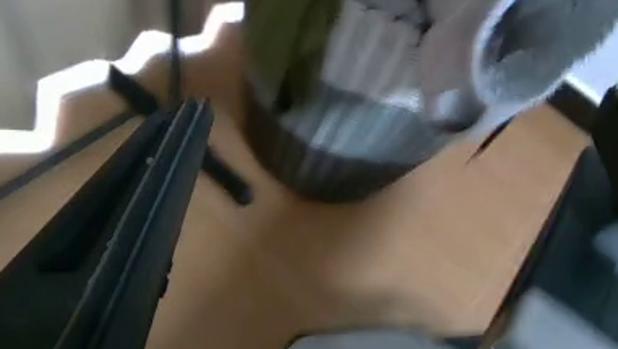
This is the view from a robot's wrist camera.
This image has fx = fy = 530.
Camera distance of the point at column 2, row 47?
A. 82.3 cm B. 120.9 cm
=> A.
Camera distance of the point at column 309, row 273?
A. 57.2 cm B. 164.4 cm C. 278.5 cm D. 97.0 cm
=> D.
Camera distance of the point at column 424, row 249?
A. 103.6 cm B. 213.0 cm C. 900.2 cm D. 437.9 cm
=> A.
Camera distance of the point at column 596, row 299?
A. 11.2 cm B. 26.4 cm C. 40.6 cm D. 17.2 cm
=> C.
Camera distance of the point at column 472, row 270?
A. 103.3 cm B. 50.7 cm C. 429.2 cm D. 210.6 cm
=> A.
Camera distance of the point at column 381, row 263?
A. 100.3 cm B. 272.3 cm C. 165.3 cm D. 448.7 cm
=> A.
